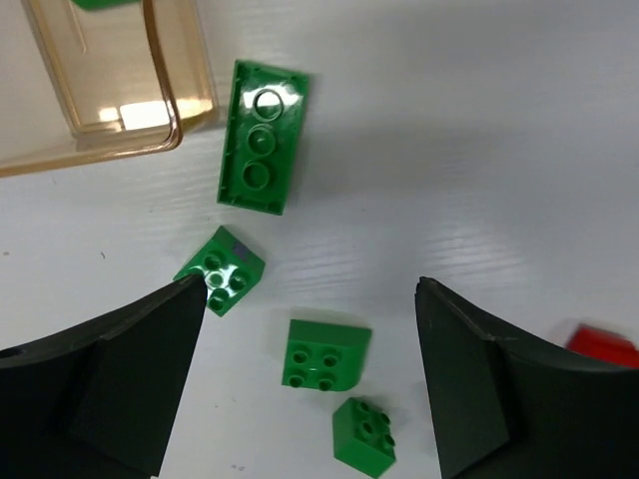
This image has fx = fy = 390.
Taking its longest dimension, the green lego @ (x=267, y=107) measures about 63 mm.
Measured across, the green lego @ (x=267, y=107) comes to 31 mm.
